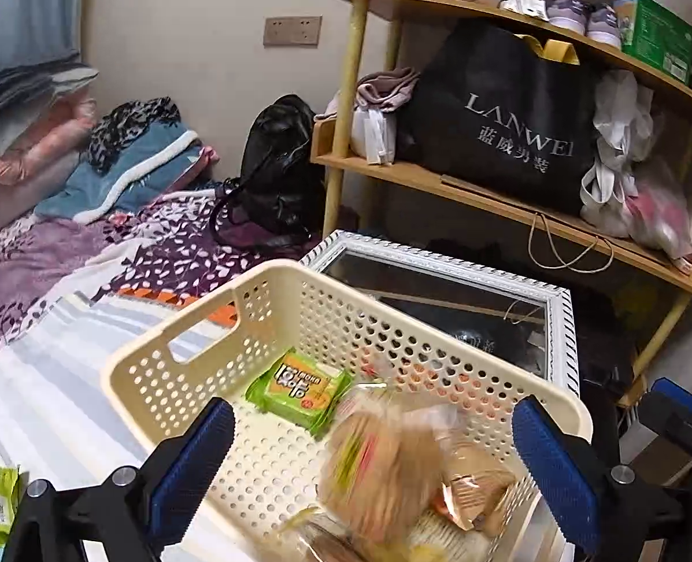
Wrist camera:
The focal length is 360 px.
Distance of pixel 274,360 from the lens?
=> 33.7 centimeters from the camera.
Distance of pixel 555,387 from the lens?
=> 20.7 centimeters from the camera.
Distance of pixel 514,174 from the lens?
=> 51.0 centimeters from the camera.
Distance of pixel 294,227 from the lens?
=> 75.4 centimeters from the camera.
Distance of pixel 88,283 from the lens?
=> 58.2 centimeters from the camera.
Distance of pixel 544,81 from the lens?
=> 37.7 centimeters from the camera.
